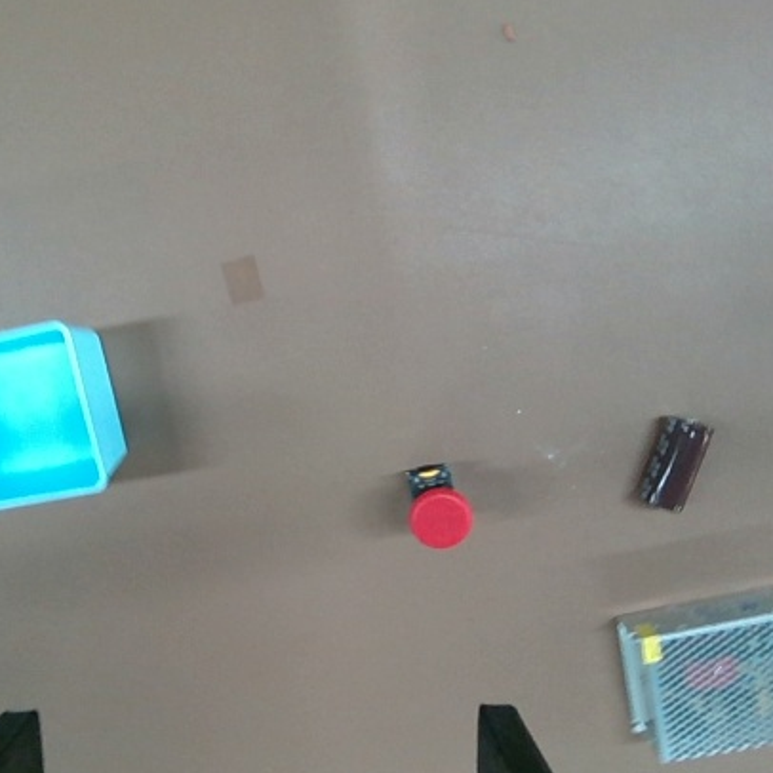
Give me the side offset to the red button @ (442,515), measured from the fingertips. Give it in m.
0.093 m right

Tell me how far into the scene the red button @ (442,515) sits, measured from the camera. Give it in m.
0.466 m

